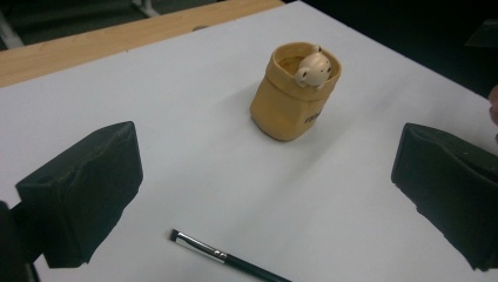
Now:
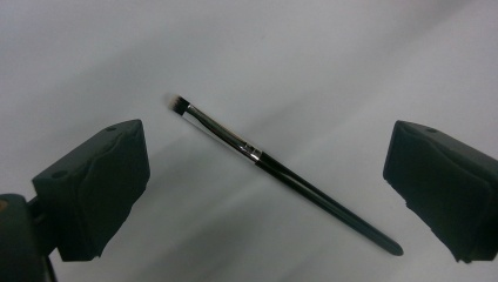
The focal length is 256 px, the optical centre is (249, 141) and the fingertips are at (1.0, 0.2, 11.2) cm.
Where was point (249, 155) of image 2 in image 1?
[219, 256]
